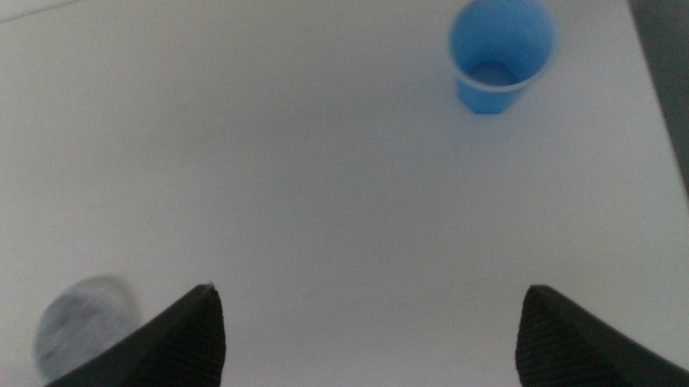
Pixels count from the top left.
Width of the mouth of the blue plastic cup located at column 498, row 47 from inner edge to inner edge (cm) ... 5.8
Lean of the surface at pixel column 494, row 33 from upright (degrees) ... 1
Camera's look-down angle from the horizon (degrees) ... 73
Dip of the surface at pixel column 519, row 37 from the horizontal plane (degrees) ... 87
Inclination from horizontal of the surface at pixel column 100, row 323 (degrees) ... 1
